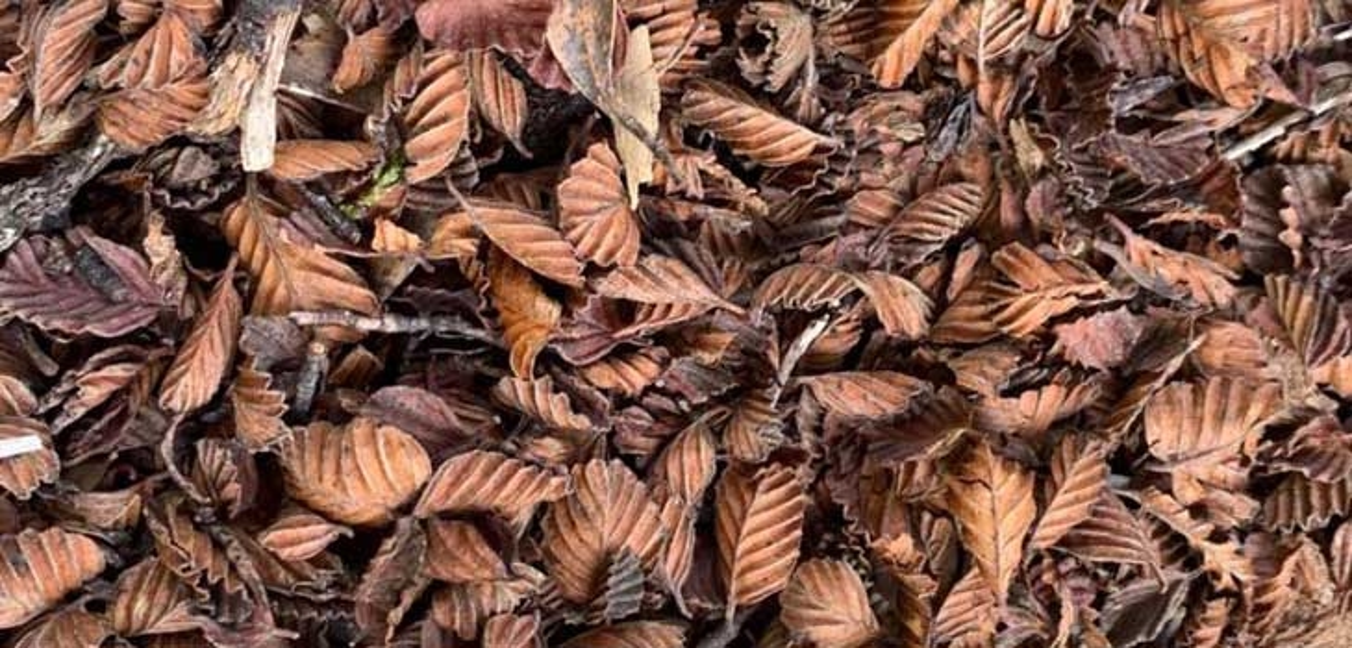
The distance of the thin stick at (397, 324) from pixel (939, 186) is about 21.5 cm.
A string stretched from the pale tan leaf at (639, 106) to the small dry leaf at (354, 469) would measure 15.8 cm.
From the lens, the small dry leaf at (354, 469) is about 82.8 cm away.
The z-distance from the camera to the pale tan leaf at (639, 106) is 84.2 cm.
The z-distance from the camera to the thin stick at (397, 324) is 85.5 cm.
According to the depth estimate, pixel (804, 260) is 89.3 cm from the camera.
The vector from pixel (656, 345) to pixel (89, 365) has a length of 19.8 cm.
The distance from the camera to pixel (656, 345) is 87.7 cm.
